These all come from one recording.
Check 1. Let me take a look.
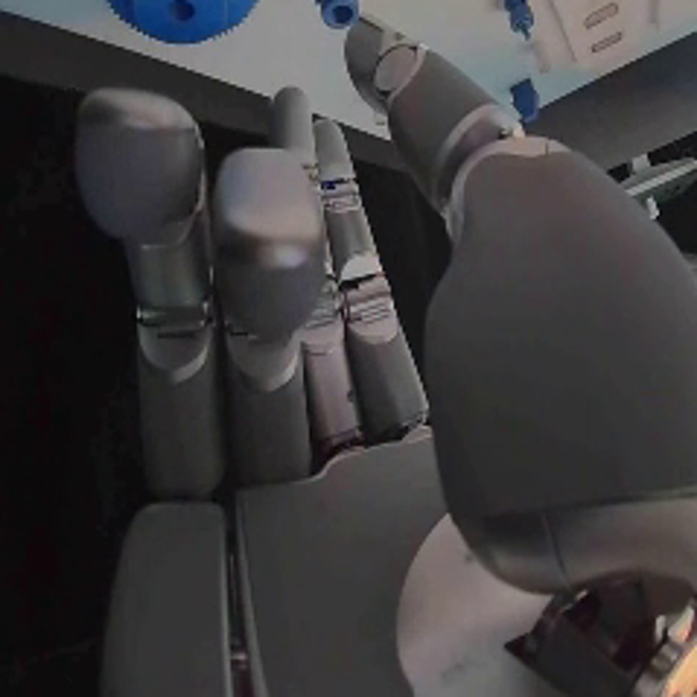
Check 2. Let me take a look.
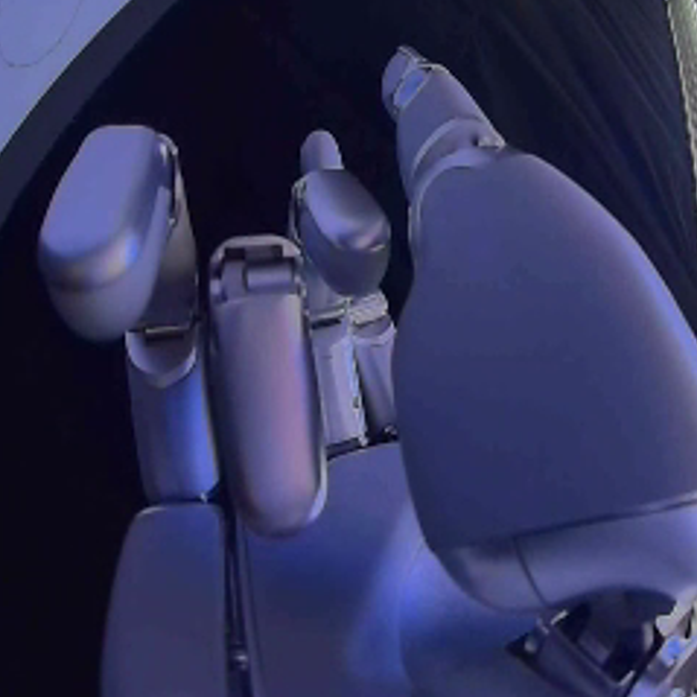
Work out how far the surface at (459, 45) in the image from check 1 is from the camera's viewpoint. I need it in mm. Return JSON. {"result_mm": 189}
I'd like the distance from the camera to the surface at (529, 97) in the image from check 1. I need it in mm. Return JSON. {"result_mm": 239}
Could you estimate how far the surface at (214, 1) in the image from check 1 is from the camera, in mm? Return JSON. {"result_mm": 112}
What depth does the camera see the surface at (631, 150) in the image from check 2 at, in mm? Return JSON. {"result_mm": 965}
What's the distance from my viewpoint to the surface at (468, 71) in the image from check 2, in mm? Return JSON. {"result_mm": 706}
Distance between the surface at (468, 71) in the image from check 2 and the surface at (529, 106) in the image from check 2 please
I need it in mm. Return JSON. {"result_mm": 196}
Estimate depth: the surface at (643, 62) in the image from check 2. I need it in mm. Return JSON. {"result_mm": 1166}
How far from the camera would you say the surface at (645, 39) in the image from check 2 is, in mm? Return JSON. {"result_mm": 1259}
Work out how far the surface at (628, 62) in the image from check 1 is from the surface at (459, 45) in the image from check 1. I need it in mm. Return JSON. {"result_mm": 170}
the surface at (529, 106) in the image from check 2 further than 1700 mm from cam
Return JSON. {"result": false}
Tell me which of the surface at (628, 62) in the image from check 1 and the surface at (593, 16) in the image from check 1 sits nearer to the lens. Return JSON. {"result": "surface at (593, 16) in the image from check 1"}
